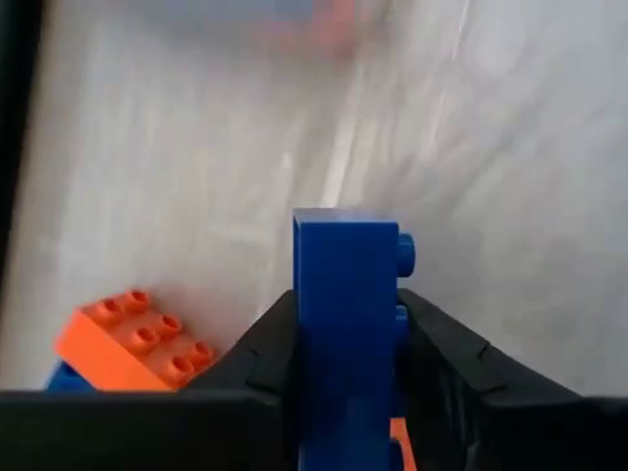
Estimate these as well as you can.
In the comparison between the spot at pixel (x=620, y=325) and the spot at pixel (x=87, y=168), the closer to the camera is the spot at pixel (x=620, y=325).
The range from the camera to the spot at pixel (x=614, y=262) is 5.3 inches.
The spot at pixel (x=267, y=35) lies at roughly 5.9 inches from the camera.
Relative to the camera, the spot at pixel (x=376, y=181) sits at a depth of 5.8 inches.
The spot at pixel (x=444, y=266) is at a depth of 5.7 inches.
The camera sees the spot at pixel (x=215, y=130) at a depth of 6.2 inches.
